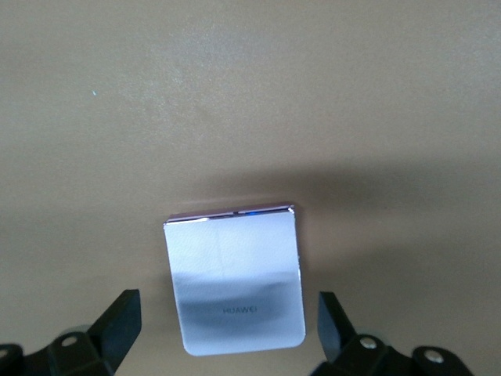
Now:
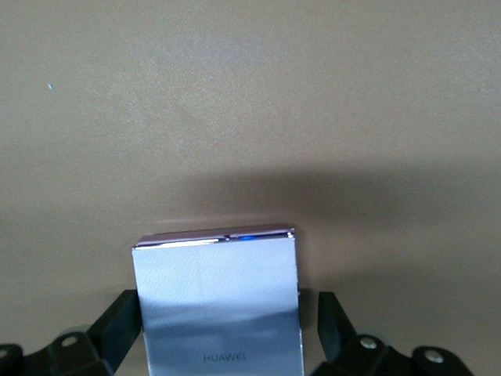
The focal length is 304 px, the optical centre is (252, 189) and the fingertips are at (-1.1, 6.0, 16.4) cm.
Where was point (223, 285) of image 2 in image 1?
[237, 251]
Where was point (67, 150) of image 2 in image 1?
[108, 144]
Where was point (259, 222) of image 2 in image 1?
[266, 201]
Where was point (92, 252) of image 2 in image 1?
[129, 229]
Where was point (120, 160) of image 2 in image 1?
[151, 152]
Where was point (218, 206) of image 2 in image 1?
[233, 188]
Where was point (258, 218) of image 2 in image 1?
[265, 198]
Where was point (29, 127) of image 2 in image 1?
[77, 126]
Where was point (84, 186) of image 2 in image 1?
[123, 174]
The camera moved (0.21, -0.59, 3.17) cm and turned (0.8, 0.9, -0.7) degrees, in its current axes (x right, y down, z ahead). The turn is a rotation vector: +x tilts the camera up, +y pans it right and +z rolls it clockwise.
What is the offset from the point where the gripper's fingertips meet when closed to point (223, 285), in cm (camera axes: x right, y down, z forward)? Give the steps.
Same point in image 1: (237, 251)
Lens distortion: small
Without the rotation = (237, 251) rotated by (-0.8, -0.9, 0.7) degrees = (231, 255)
Parallax in y = 255 - 285 = -30 px
Pixels from centre = 255 - 189 = 66 px
Depth = (focal length × move down - pixels from centre × move ahead) / parallax = (304 × (-0.59) - 66 × 3.17) / (-30) = (-179.36 - 209.22) / (-30) = -388.58 / (-30) = 13.0 cm
Right of the camera = (x - centre x) × depth / focal length = (223 - 252) × 13.0 / 304 = -1.2 cm
Down from the camera = (y - centre y) × depth / focal length = (285 - 189) × 13.0 / 304 = 4.1 cm
From the fingertips = (right, down, depth) - fingertips = (-1.2, 4.1, 13.0) - (-1.1, 6.0, 16.4) = (-0.1, -1.9, -3.4) cm
Between the fingers? no
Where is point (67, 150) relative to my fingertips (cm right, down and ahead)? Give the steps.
Same point in image 1: (108, 144)
Lens distortion: small
Without the rotation = (108, 144) rotated by (-0.8, -0.9, 0.7) degrees = (103, 146)
Parallax in x = 103 - 67 = 36 px
Pixels from centre = 103 - 252 = -149 px
Depth = (focal length × move right - pixels from centre × move ahead) / parallax = (304 × 0.21 - (-149) × 3.17) / 36 = (63.84 - (-472.33)) / 36 = 536.17 / 36 = 14.9 cm
Right of the camera = (x - centre x) × depth / focal length = (67 - 252) × 14.9 / 304 = -9.1 cm
Down from the camera = (y - centre y) × depth / focal length = (150 - 189) × 14.9 / 304 = -1.9 cm
From the fingertips = (right, down, depth) - fingertips = (-9.1, -1.9, 14.9) - (-1.1, 6.0, 16.4) = (-8.0, -7.9, -1.5) cm
Between the fingers? no
